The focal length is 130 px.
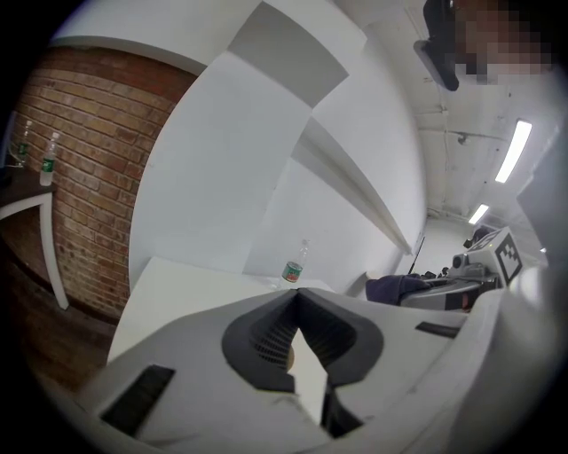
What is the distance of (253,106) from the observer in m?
0.34

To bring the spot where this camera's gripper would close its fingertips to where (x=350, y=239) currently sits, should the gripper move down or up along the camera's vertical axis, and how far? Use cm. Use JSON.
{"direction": "down", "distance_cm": 7.2}

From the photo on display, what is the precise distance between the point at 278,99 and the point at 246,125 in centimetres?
16.0

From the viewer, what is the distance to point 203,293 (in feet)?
1.04

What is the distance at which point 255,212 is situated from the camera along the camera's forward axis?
18.28 inches

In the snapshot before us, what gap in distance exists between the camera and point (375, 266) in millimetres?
1479

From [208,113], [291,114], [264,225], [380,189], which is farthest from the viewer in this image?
[380,189]

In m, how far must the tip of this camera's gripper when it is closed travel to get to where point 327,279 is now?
0.96

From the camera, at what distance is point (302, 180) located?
2.063 feet

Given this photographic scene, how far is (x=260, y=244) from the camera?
0.56m

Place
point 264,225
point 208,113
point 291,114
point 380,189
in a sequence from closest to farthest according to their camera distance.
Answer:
1. point 208,113
2. point 291,114
3. point 264,225
4. point 380,189

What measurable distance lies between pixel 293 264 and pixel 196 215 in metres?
0.38

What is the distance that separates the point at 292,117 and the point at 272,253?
57.3 cm

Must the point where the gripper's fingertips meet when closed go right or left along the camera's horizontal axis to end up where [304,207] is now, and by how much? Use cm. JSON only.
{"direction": "right", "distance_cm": 6.5}

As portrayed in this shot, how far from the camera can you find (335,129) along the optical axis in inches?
22.35

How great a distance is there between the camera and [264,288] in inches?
19.49

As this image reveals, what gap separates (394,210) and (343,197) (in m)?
0.79

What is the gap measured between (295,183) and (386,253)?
1.70 m

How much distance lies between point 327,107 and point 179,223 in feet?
2.56

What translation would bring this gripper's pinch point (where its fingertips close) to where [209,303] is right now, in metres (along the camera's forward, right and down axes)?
(0.187, -0.229, 0.165)

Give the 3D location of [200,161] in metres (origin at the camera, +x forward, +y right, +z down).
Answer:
(0.324, -0.262, -0.180)

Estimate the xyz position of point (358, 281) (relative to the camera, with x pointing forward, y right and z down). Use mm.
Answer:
(1324, 751, 647)

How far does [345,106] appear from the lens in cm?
56.0

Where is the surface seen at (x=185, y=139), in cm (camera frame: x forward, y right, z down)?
(28.2, -29.5, -23.8)

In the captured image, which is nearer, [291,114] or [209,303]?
[209,303]

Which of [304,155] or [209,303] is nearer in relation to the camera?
[209,303]

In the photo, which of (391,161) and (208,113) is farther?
(391,161)
